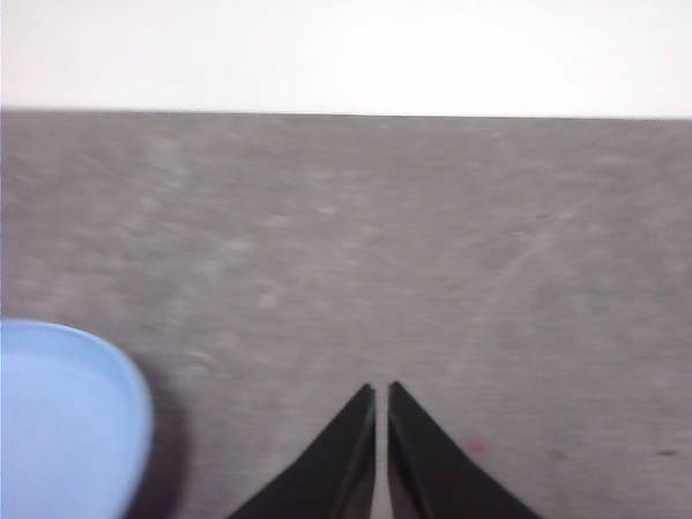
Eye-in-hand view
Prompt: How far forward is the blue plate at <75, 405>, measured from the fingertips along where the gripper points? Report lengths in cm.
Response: 12.4 cm

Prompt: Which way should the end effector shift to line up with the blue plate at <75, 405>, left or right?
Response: left

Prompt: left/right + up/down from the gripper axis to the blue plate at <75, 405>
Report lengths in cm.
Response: 15.7 cm to the left, 8.8 cm down

